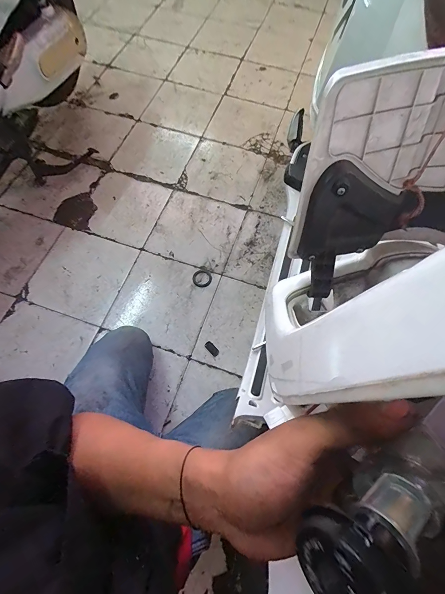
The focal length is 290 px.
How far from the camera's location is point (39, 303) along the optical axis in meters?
0.930

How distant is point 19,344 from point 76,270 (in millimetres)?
281

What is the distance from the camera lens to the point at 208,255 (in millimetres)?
1003

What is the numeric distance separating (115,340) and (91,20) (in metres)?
1.634

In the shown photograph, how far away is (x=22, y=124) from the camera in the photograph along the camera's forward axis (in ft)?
3.417

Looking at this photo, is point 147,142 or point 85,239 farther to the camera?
point 147,142

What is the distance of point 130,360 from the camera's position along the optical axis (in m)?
0.674

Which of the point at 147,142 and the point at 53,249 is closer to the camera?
the point at 53,249

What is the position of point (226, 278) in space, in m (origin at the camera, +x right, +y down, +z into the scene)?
(0.013, -0.063, 0.980)

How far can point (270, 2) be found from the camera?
1.608m

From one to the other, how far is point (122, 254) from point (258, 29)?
1515 mm

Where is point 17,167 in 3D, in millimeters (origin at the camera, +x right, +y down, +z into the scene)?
(-739, -464, 1039)

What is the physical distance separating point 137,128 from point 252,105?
1.773 ft

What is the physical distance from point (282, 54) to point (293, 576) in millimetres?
1977

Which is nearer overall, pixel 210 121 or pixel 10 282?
pixel 10 282

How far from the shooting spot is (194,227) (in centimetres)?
105.2

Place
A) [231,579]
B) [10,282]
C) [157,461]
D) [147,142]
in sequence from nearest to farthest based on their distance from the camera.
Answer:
[157,461] < [231,579] < [10,282] < [147,142]

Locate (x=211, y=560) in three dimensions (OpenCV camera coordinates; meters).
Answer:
(-0.026, 0.620, 0.679)

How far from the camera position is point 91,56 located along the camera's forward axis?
1476mm

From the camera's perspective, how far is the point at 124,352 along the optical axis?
2.268 feet

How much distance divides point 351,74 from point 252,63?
1548mm

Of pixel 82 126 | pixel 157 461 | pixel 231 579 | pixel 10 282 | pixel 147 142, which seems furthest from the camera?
pixel 82 126

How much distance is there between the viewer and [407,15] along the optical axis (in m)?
0.423
